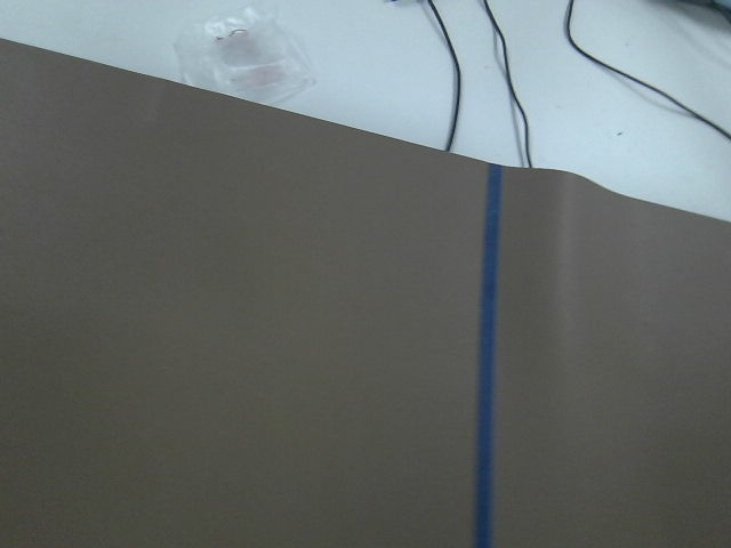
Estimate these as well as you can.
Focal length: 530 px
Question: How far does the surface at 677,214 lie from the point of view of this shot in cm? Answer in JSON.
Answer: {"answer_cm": 39.9}

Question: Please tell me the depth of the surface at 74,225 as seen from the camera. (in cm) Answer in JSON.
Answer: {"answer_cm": 31.9}

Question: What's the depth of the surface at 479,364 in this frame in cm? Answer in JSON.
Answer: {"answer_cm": 32.7}

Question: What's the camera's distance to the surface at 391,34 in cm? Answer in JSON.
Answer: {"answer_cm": 48.8}

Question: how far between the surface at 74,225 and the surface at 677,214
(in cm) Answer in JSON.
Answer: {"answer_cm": 41.9}

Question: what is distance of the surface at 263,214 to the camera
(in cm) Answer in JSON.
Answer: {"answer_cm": 34.0}

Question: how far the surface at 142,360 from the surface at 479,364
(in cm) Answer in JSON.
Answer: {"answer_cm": 19.9}

